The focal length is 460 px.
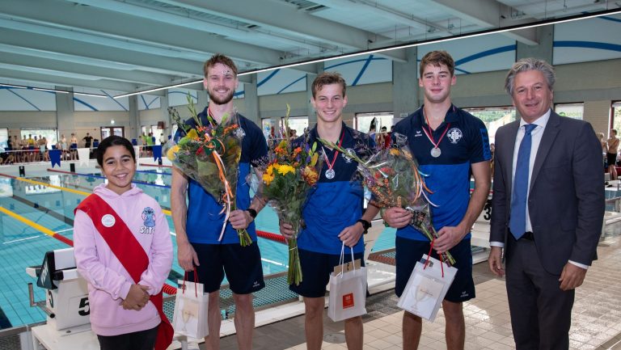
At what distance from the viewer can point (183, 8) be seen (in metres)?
12.2

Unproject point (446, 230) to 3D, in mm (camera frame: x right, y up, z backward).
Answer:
(717, -294, -2441)

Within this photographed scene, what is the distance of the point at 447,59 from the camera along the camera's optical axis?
2477mm

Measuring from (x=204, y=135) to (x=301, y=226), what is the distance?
0.73 m

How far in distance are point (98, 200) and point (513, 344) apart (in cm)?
282

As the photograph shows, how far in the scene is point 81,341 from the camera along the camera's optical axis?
8.89 feet

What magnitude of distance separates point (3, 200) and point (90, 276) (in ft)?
36.2

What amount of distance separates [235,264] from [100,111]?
1285 inches

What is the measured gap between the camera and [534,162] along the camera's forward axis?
2.20 m

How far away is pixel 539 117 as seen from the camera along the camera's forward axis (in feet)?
7.32

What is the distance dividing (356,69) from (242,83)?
7564 millimetres

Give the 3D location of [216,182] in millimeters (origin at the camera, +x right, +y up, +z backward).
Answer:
(-489, -38, -2408)

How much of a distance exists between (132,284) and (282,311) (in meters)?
1.90

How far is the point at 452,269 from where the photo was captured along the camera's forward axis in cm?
238

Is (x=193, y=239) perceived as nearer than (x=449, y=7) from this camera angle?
Yes

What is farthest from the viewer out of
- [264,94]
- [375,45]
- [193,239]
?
[264,94]

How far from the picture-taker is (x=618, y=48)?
1273 cm

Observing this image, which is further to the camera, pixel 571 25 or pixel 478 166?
pixel 571 25

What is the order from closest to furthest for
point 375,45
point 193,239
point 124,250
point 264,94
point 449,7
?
point 124,250, point 193,239, point 449,7, point 375,45, point 264,94

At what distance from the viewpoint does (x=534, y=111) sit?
221 cm

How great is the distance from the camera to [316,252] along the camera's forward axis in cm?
260

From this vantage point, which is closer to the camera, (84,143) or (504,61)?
(504,61)

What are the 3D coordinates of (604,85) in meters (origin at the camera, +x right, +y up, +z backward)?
(8.40, 2.56, -13.26)
